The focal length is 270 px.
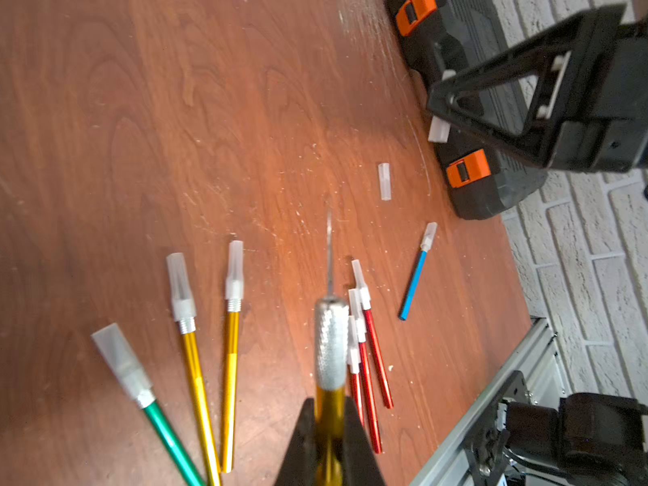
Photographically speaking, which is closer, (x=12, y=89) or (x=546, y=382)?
(x=12, y=89)

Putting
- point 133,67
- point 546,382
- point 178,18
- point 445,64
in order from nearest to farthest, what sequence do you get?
point 133,67
point 178,18
point 445,64
point 546,382

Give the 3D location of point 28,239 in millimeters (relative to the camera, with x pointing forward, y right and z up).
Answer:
(147, -156, 2)

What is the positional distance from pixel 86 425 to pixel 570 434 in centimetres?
44.0

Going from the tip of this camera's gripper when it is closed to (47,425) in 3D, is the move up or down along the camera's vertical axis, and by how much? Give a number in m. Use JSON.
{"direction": "down", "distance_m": 0.032}

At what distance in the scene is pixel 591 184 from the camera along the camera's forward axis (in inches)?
19.71

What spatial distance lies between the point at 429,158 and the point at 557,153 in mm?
280

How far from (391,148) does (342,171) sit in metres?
0.105

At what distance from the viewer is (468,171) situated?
1.276ft

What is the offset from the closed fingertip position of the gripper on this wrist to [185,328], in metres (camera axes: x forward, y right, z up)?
(0.080, -0.089, 0.002)

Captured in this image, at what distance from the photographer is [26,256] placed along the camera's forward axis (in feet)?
0.479

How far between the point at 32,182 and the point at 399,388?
325 mm

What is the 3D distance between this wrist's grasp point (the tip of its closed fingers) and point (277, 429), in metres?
0.137

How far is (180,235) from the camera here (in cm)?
19.1

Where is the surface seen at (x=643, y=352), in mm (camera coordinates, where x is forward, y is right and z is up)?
(485, 591, -188)

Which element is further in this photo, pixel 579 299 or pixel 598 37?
pixel 579 299

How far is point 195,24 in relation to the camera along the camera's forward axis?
0.231 metres

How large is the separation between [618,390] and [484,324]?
38.1cm

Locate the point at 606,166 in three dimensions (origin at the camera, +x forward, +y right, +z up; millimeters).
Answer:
(140, 147, 37)

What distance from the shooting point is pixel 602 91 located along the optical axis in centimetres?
13.4

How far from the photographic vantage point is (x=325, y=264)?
10.13 inches

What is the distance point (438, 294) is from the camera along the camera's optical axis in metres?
0.361

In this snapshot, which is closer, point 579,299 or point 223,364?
point 223,364

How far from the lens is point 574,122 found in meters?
0.143

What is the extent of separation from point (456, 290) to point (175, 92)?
39.3cm

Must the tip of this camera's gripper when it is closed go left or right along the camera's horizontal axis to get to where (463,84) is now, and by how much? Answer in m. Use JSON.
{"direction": "right", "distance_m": 0.090}

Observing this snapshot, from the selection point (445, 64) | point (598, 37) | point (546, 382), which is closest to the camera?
point (598, 37)
